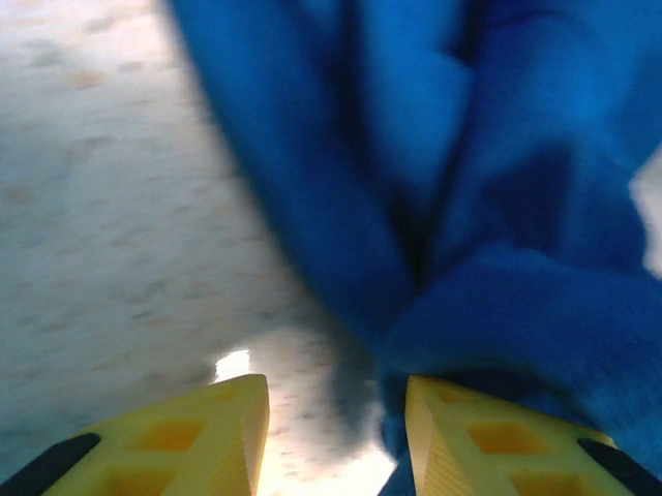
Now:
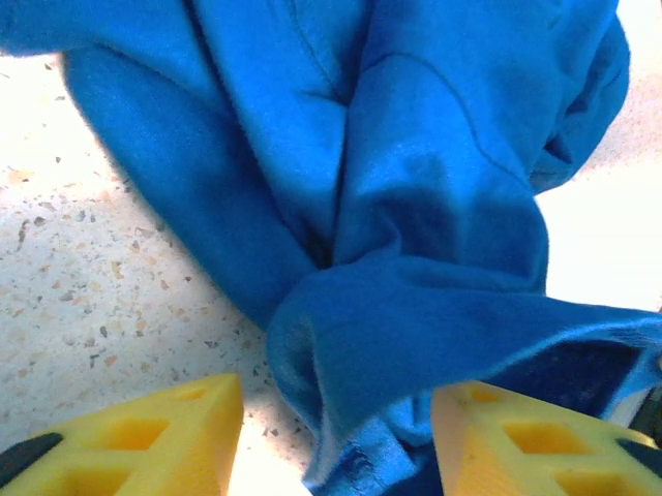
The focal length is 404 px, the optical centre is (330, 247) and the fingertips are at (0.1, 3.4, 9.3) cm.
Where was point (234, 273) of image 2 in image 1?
[308, 239]
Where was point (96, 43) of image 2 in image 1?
out of view
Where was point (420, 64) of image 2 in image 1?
[574, 30]
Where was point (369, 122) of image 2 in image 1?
[500, 92]
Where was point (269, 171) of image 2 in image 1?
[377, 131]
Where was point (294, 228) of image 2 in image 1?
[386, 201]
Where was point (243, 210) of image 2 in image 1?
[331, 168]
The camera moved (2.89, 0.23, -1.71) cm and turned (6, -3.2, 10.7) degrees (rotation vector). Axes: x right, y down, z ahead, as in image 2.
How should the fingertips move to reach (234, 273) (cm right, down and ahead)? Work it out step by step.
Match in image 1: (308, 239)
Lens distortion: small
Without the rotation = (308, 239) rotated by (-6, 3.2, -10.7) degrees = (333, 283)
Parallax in x = 333 - 234 = 99 px
Pixels from centre = 333 - 330 = 3 px
Depth = (focal length * move right - pixels from centre * move ahead) / parallax = (404 * 2.89 - 3 * (-1.71)) / 99 = (1167.56 - (-5.13)) / 99 = 1172.69 / 99 = 11.8 cm
Right of the camera = (x - centre x) * depth / focal length = (234 - 330) * 11.8 / 404 = -2.8 cm
Down from the camera = (y - centre y) * depth / focal length = (273 - 247) * 11.8 / 404 = 0.8 cm
From the fingertips = (right, down, depth) - fingertips = (-2.8, 0.8, 11.8) - (0.1, 3.4, 9.3) = (-2.9, -2.6, 2.5) cm
Would the fingertips close on that exact spot? no
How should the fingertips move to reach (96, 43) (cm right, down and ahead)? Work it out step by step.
Match in image 1: out of view, so can't triangulate
Estimated depth ≈ 9.6 cm
Right of the camera = (x - centre x) * depth / focal length = (96 - 330) * 9.6 / 404 = -5.6 cm
Down from the camera = (y - centre y) * depth / focal length = (43 - 247) * 9.6 / 404 = -4.8 cm
From the fingertips = (right, down, depth) - fingertips = (-5.6, -4.8, 9.6) - (0.1, 3.4, 9.3) = (-5.7, -8.2, 0.3) cm
Would the fingertips close on that exact spot? no
